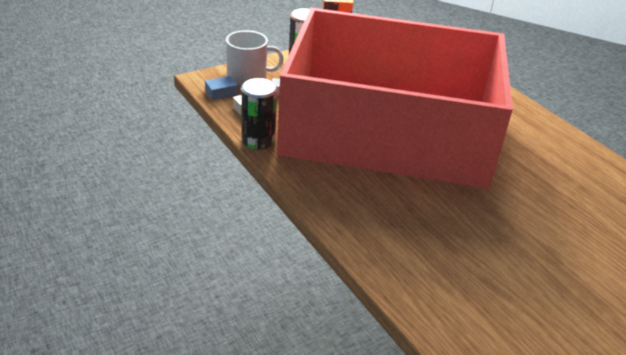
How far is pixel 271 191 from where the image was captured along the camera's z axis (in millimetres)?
1195

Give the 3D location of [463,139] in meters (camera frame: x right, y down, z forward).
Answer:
(0.264, -0.067, 1.170)

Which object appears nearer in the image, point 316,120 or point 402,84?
point 316,120

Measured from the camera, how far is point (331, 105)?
1176mm

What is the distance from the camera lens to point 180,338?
1.77 meters

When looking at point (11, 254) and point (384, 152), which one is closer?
point (384, 152)

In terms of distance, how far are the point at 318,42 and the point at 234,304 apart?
0.82 meters

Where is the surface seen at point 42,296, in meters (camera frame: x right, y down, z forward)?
(-0.754, 0.330, 1.858)

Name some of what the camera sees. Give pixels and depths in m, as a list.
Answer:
- mug (249, 59): 1.421 m
- can (258, 114): 1.217 m
- block (221, 87): 1.396 m

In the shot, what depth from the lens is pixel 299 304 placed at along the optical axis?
6.220 ft

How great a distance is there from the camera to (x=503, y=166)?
1.28 m

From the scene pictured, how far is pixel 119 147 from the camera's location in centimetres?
243.3

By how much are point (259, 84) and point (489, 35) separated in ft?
1.60

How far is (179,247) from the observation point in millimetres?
2046

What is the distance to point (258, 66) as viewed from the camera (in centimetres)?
144.1

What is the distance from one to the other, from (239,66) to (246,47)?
0.09 meters

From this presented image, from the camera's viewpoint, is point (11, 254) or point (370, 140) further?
point (11, 254)

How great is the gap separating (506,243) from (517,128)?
1.223 feet
